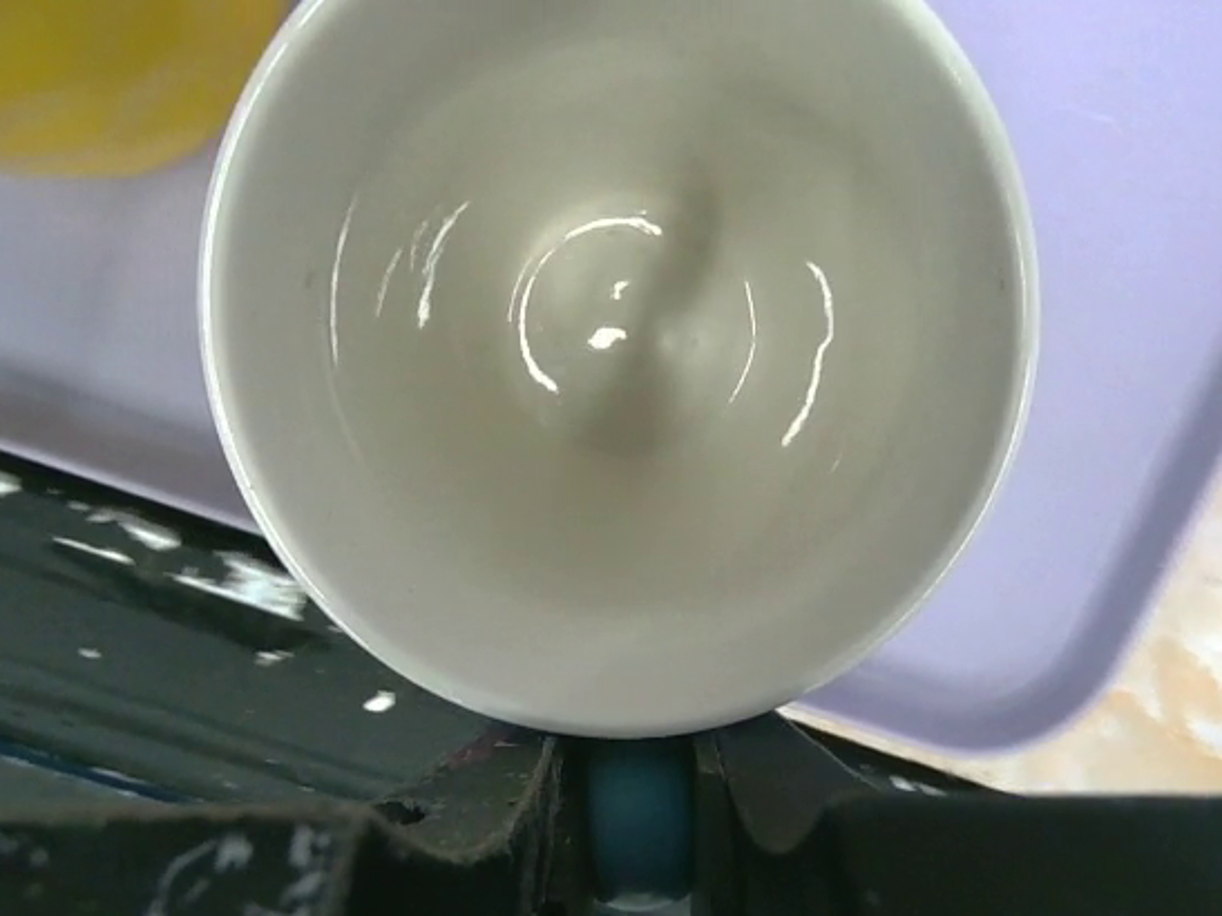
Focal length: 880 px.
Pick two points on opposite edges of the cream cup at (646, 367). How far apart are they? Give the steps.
True size ≈ 8.4 cm
Edge pixels: (206, 367), (1028, 367)
Apparent size = 1028 − 206 = 822 px
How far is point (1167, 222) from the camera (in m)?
0.189
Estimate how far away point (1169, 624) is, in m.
0.215
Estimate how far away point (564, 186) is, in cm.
11.9
